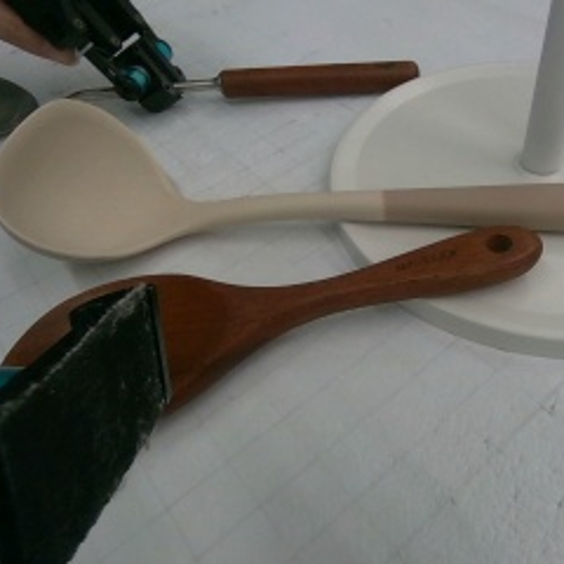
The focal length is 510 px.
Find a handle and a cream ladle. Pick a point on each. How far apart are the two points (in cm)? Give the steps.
Handle: pixel (353, 76), depth ≈ 31.6 cm
Cream ladle: pixel (88, 203), depth ≈ 23.8 cm
Gap in the image plane ≈ 15.4 cm
Depth gap = 31.6 - 23.8 = 7.8 cm
Distance = √(gap in the image plane² + depth gap²) = √(15.4² + 7.8²) = 17.3 cm
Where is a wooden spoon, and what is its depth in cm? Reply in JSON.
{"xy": [222, 318], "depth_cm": 19.2}
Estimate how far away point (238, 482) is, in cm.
17.2
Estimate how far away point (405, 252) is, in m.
0.201
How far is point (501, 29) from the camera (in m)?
0.376
